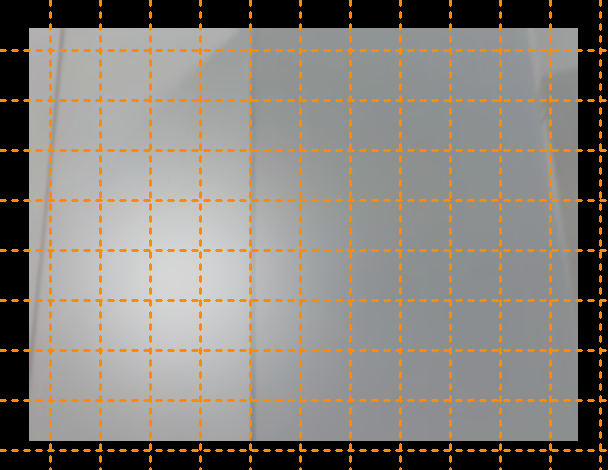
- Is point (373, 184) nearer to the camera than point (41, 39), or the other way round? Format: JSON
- {"value": "point (41, 39)"}
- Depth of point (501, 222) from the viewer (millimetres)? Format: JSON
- {"value_mm": 942}
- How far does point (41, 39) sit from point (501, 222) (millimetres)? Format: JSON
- {"value_mm": 550}
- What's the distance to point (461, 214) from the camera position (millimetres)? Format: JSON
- {"value_mm": 960}
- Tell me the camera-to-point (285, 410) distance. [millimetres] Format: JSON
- {"value_mm": 950}
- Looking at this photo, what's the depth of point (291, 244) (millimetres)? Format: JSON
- {"value_mm": 1015}
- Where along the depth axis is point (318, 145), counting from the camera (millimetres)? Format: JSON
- {"value_mm": 1050}
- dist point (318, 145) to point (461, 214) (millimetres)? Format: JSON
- {"value_mm": 217}
